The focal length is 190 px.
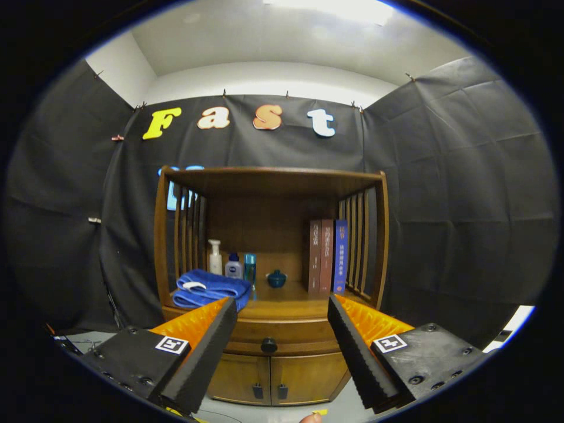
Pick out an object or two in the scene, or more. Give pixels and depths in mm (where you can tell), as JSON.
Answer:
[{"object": "closed drawer", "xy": [279, 335], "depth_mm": 346}, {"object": "wooden cabinet", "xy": [274, 376]}, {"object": "book spines", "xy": [326, 256], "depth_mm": 563}]

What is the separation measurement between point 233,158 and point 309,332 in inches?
42.65

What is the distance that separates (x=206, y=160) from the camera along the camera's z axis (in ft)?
3.586

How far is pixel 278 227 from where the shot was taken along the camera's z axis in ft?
2.389

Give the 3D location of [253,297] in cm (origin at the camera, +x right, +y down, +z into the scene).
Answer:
(-8.4, 28.6, 50.5)

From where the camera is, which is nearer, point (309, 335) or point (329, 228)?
point (309, 335)

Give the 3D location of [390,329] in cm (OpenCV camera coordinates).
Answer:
(6.1, 7.4, 7.4)

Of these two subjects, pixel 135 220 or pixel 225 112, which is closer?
pixel 135 220

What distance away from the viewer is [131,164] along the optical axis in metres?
0.993

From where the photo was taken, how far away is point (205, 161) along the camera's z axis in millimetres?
1092

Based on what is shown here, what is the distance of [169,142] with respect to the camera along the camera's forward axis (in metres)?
1.071

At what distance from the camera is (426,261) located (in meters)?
0.700

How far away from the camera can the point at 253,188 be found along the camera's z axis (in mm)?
568

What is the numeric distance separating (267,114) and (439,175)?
1160mm

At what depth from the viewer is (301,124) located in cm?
121.0

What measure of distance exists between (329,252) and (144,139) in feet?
4.799

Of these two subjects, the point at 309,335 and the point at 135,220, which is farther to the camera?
the point at 135,220

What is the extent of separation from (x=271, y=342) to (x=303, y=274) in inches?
14.12
